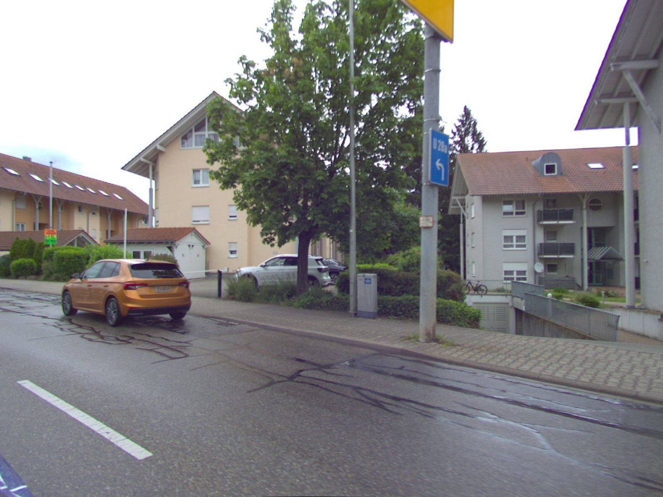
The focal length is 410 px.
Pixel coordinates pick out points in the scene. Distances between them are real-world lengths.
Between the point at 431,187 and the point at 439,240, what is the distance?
900 mm

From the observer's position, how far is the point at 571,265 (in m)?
36.6

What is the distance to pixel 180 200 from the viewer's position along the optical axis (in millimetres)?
31022

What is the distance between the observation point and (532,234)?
35.8 meters

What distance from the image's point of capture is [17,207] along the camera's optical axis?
41.4 m

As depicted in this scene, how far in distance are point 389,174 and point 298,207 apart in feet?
9.52

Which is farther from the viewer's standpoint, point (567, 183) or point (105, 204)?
point (105, 204)

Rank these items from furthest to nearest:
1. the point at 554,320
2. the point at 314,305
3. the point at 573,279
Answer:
1. the point at 573,279
2. the point at 554,320
3. the point at 314,305

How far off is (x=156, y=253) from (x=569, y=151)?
126 ft

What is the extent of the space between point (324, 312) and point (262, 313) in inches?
66.8

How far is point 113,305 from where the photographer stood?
856cm

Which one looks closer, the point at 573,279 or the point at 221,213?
the point at 221,213

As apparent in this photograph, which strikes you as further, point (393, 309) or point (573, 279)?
point (573, 279)

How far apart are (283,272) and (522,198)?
27097mm

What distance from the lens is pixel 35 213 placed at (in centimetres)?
4291

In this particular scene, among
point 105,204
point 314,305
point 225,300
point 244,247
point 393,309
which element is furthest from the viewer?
point 105,204

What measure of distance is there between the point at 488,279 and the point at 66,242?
111ft

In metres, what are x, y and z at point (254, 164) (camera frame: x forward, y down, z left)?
(11.22, -2.25, 2.12)

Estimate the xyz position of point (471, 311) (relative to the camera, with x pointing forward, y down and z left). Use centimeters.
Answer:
(921, 134, -306)

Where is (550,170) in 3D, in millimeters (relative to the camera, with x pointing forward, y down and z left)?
(39085, -7048, -20166)

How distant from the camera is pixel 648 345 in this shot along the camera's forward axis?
13876 millimetres

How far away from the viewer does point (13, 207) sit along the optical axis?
40.0 meters

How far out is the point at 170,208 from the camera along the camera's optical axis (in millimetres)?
31130
